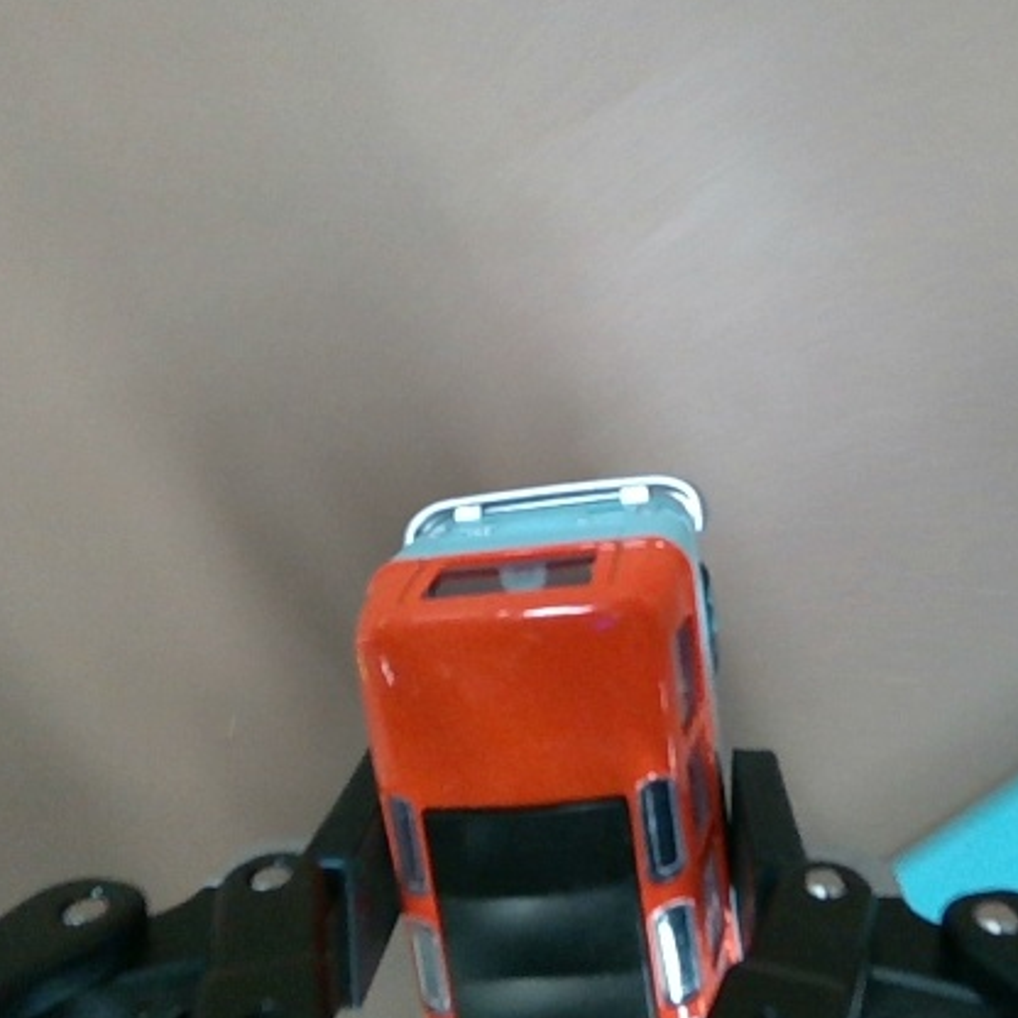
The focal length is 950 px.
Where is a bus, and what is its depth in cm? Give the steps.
Position in the image: (534, 625)
Endpoints: (378, 782), (717, 753)
Size in the image = sqrt((717 - 378)^2 + (782 - 753)^2) = 340 px
Actual size: about 4.7 cm
Depth = focal length * actual size / size in the image = 950 * 4.7 / 340 = 13.1 cm
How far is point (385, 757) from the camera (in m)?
0.12
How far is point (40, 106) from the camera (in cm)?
23.3
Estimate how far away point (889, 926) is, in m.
0.11
